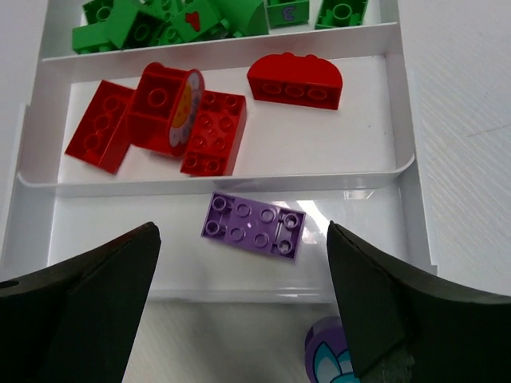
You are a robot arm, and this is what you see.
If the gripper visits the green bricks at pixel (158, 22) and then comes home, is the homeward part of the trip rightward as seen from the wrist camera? yes
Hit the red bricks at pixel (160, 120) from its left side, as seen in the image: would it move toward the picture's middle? yes
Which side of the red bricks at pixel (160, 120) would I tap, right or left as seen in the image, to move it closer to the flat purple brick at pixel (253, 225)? left
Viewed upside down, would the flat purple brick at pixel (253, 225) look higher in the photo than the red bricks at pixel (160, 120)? yes
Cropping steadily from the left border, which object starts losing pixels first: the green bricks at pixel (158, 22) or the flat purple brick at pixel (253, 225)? the green bricks
